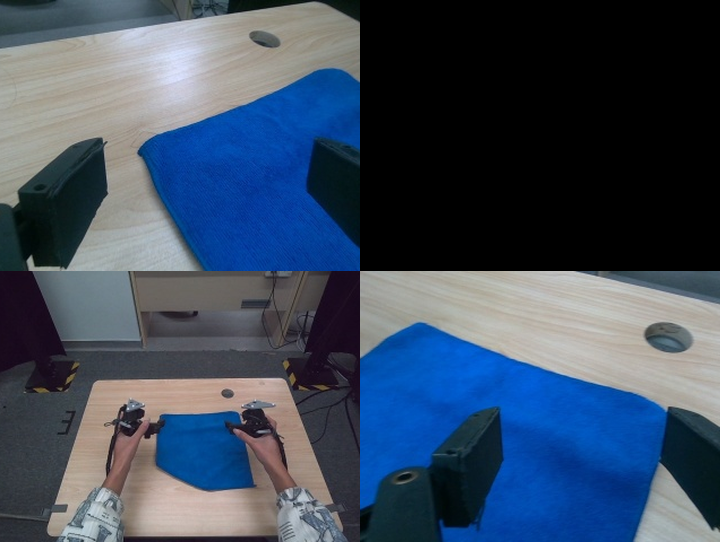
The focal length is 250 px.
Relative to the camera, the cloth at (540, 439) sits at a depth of 18.9 cm.
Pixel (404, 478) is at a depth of 6.7 cm.
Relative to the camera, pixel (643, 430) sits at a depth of 17.9 cm.
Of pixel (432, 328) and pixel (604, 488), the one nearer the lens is pixel (604, 488).
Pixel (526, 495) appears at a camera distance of 16.9 cm.
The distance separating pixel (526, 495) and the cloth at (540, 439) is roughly 4.1 cm.
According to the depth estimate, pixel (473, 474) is 7.3 cm from the camera.
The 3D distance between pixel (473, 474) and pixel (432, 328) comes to 26.4 cm.
